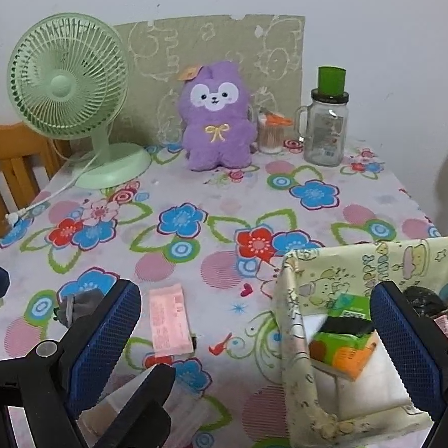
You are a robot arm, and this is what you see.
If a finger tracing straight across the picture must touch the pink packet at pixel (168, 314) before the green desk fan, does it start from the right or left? Right
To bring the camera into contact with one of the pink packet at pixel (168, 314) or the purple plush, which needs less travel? The pink packet
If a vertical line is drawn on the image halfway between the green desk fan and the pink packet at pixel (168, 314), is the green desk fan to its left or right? Left
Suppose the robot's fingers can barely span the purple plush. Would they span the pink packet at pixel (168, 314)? Yes
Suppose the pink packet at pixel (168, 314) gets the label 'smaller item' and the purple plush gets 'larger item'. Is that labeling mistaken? No
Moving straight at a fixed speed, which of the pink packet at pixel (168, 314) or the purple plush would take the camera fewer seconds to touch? The pink packet
